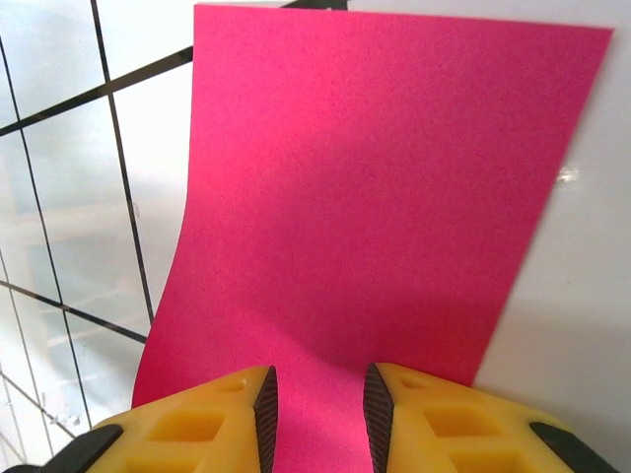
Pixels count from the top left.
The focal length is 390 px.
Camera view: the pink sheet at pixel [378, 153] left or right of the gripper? right
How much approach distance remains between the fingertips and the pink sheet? 0.012 metres
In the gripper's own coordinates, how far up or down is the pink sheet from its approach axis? up by 0.053 metres
